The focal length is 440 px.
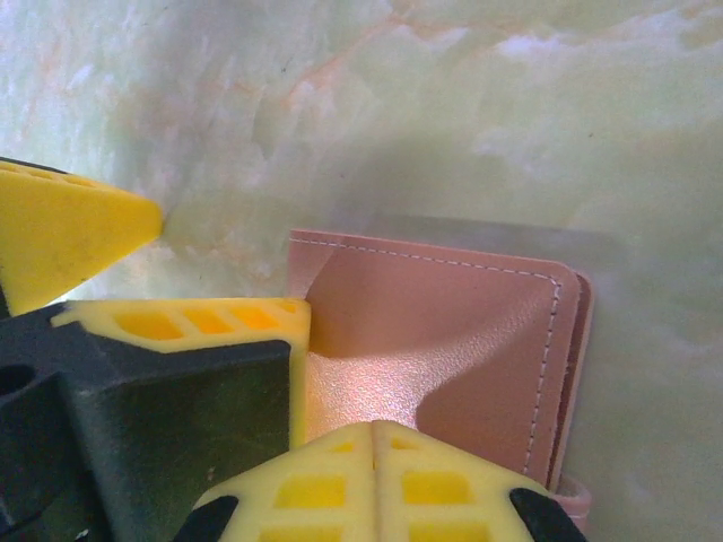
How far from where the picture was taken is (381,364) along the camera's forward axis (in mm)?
108

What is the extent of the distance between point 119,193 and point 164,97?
4.7 centimetres

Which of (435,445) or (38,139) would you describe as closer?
(435,445)

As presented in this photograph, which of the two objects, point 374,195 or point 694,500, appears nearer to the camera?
point 694,500

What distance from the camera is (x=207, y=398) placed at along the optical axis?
70 millimetres

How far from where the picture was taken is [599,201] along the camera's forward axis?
0.09m

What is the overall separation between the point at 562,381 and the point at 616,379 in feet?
0.04

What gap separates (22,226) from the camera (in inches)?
5.52

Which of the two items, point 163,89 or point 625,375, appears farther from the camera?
point 163,89

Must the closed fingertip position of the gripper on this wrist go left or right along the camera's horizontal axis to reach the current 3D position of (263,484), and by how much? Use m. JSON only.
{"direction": "left", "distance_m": 0.017}

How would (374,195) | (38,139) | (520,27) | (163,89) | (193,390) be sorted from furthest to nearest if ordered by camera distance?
1. (38,139)
2. (163,89)
3. (374,195)
4. (520,27)
5. (193,390)

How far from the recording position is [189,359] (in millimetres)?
68

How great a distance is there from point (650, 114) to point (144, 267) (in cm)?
18.8

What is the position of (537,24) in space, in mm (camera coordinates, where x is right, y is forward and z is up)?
(37, 94, 53)

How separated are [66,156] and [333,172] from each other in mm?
196

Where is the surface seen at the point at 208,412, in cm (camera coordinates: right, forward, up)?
(-2.6, 7.2, -2.3)

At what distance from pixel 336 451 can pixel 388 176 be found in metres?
0.07

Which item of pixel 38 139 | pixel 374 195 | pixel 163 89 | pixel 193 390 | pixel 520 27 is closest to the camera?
pixel 193 390

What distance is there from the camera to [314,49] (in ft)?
0.43

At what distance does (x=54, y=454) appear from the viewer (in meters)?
0.06

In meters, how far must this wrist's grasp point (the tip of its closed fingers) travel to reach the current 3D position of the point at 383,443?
0.01

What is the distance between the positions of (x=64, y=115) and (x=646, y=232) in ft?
0.93

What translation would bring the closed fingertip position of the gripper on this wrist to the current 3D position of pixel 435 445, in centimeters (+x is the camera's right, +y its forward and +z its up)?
(1.1, -1.5, 0.5)

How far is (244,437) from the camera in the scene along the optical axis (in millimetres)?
81

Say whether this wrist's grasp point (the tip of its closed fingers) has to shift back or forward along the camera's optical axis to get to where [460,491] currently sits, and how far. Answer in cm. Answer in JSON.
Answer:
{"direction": "back", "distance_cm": 2.5}

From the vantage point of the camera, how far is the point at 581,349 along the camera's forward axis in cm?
8.6

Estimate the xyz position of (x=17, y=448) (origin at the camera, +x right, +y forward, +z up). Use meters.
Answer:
(-0.045, 0.057, -0.023)
